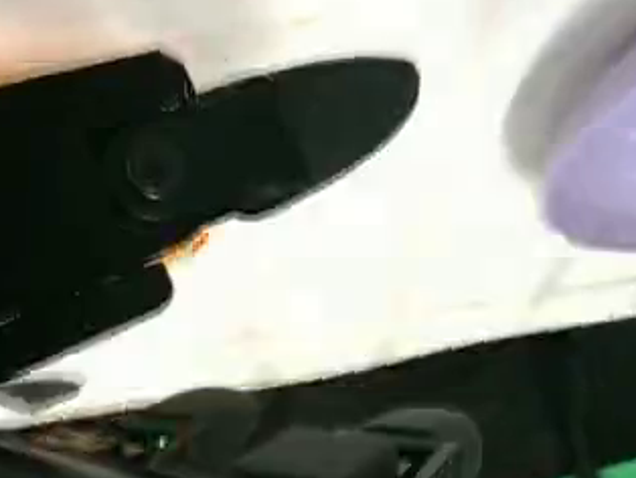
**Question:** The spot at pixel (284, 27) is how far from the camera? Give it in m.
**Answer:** Roughly 0.228 m.

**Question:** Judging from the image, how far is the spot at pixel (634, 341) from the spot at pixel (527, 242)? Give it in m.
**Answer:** Roughly 0.579 m.

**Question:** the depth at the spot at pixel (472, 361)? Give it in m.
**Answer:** Roughly 0.923 m.

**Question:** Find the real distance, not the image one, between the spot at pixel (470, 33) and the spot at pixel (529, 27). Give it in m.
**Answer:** Roughly 0.018 m.

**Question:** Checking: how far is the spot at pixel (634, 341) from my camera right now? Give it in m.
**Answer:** Roughly 0.911 m.

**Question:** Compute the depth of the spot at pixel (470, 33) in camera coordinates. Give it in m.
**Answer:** Roughly 0.244 m.

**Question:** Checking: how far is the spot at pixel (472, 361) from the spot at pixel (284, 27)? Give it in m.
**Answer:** Roughly 0.749 m.

